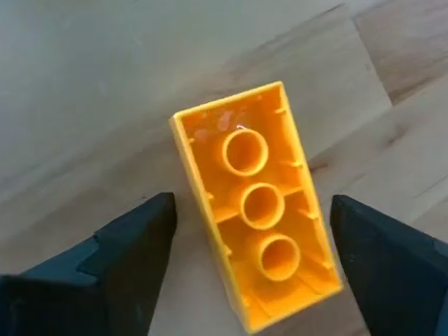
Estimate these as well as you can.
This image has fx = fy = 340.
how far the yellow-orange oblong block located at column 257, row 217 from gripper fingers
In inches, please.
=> The fingertips are 0.6 inches from the yellow-orange oblong block located at column 257, row 217.
